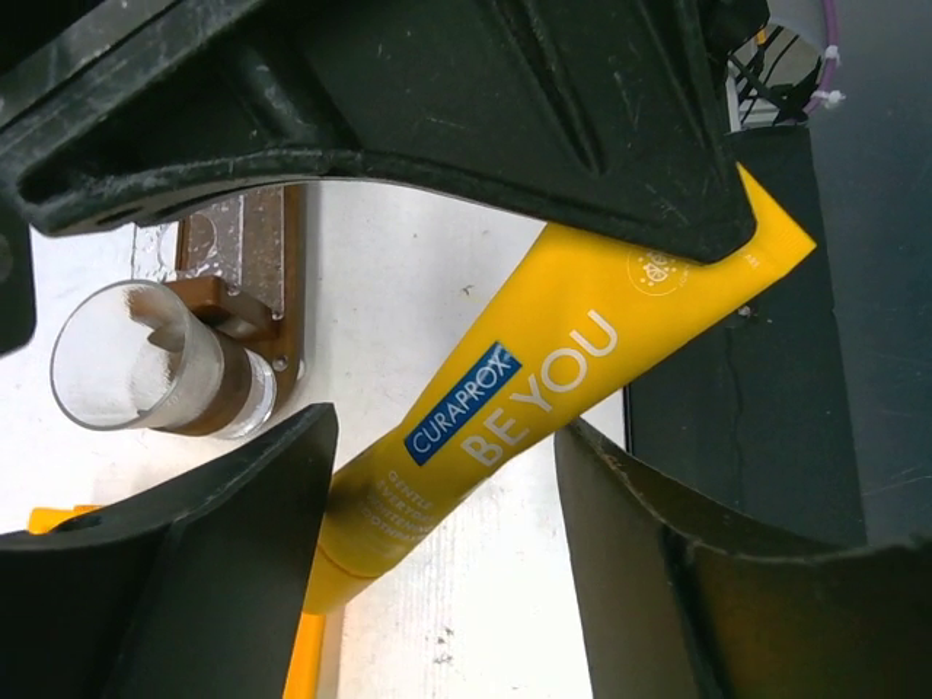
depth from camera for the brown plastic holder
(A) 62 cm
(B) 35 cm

(B) 35 cm

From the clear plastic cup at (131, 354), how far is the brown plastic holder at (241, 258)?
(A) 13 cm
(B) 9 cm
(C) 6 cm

(B) 9 cm

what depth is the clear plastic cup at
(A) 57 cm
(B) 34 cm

(B) 34 cm

